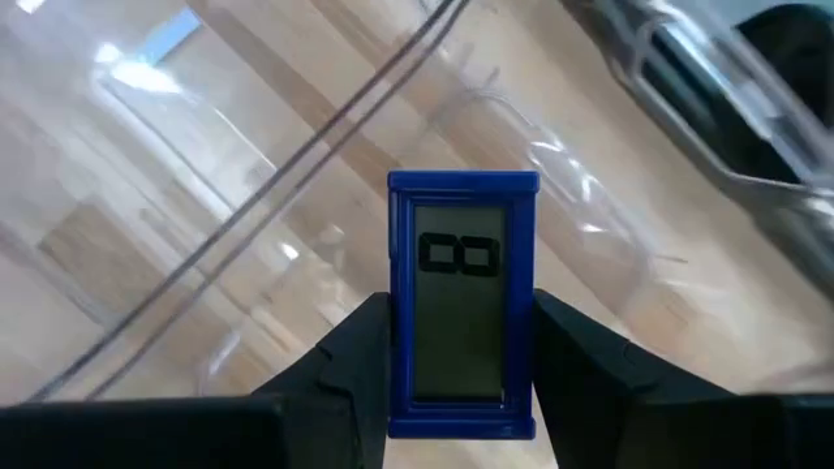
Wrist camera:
(1) Grasp planning: width of the small blue rectangular digital clock located at (x=461, y=213)?
Solution: ~3.2 cm.
(2) From end to end, how long is the small blue rectangular digital clock located at (x=461, y=213)?
Solution: ~6.0 cm.
